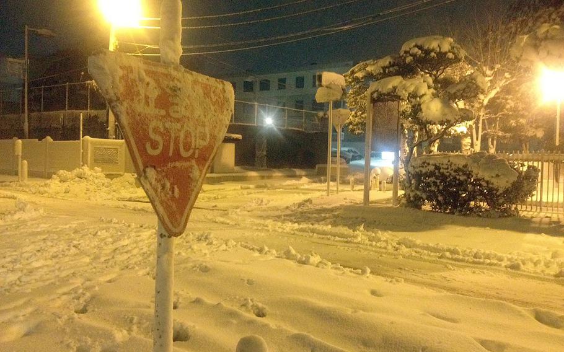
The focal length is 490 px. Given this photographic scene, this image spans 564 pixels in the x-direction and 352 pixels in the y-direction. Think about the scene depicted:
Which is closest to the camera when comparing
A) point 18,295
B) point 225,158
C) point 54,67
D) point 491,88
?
point 18,295

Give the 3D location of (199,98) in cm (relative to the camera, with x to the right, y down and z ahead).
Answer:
(-46, -43, 273)

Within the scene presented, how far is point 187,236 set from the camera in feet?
29.6

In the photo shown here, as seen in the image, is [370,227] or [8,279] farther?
[370,227]

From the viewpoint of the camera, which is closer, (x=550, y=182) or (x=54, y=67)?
(x=550, y=182)

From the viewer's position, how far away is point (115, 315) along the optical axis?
186 inches

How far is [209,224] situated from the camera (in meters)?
11.4

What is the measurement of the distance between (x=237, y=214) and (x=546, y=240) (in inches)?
295

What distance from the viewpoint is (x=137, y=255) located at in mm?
7434

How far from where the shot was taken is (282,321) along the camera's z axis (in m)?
4.78

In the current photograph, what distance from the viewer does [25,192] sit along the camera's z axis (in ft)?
63.0

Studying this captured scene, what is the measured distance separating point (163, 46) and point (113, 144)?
22.8 meters

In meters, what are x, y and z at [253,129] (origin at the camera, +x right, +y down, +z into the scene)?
(-2.06, -3.37, 35.97)

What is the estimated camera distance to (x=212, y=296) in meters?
5.50

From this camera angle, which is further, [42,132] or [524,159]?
[42,132]

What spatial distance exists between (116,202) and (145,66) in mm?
14694

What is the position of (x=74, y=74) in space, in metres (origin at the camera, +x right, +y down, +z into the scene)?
(-16.53, -8.05, 39.19)

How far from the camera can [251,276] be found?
6.18 meters

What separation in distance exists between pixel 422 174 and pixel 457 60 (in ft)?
19.7

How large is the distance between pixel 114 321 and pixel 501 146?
4953cm

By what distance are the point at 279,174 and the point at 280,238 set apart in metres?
23.0

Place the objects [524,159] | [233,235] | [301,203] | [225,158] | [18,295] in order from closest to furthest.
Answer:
[18,295]
[233,235]
[524,159]
[301,203]
[225,158]

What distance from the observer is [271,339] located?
14.0 feet
